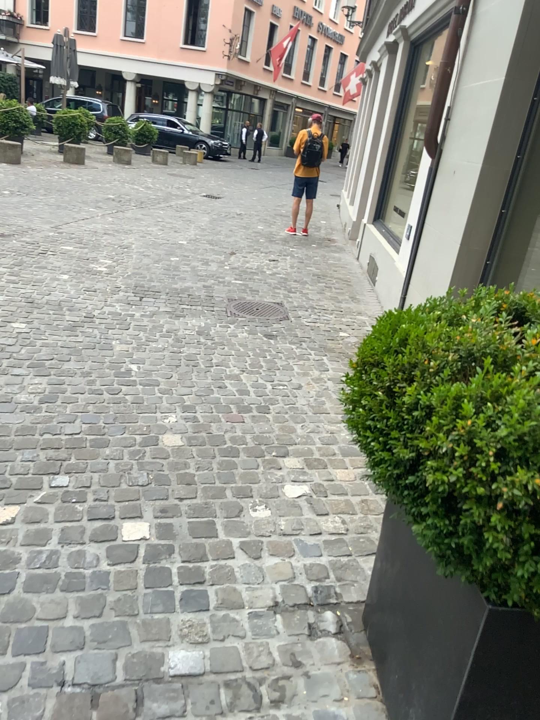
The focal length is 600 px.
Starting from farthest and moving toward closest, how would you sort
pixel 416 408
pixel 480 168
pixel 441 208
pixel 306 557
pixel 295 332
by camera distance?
pixel 295 332, pixel 441 208, pixel 480 168, pixel 306 557, pixel 416 408

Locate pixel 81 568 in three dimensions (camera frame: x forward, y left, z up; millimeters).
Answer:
(1876, 589, -679)

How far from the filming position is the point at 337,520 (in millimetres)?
2256

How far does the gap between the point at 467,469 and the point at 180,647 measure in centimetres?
106

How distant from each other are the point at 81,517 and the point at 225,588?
60 centimetres

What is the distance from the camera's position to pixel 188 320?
442 cm

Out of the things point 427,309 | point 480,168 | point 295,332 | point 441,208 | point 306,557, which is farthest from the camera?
point 295,332

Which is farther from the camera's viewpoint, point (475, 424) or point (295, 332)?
point (295, 332)

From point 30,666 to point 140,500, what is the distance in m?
0.78

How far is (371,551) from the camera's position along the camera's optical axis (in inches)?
82.8

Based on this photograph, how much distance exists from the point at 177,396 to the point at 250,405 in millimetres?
391

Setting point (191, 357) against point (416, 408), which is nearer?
point (416, 408)

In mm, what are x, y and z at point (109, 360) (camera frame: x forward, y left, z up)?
(3520, 939, -46)

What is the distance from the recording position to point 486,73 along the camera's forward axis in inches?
145

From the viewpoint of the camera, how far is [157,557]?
6.46 ft

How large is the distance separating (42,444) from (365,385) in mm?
1720

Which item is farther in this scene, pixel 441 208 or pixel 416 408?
pixel 441 208

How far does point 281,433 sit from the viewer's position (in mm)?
2906

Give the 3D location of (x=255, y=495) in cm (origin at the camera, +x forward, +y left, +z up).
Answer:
(238, 5, -57)

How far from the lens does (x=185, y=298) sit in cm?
493

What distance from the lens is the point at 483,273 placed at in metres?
3.57

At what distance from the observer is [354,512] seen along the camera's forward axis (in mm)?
2307

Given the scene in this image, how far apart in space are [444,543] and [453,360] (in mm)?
328
